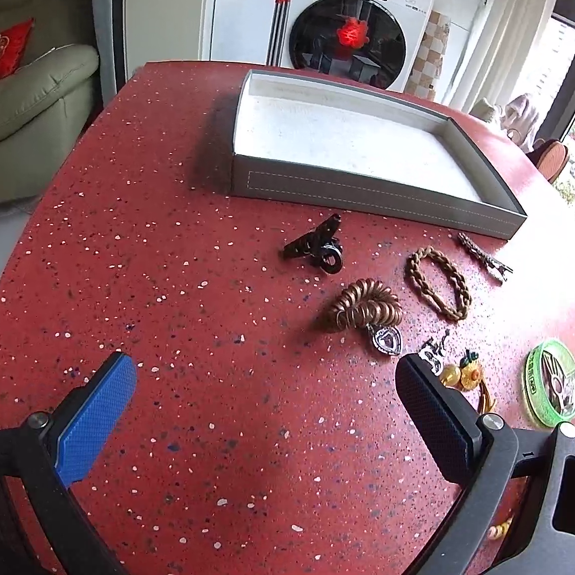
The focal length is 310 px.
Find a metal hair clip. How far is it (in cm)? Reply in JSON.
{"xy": [318, 244], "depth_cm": 18.5}
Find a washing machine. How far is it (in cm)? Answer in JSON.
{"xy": [357, 17], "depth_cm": 88.7}
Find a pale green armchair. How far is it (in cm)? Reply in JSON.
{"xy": [53, 94], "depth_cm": 56.9}
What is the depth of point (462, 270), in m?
0.215
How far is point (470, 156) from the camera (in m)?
0.313
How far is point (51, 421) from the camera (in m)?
0.062
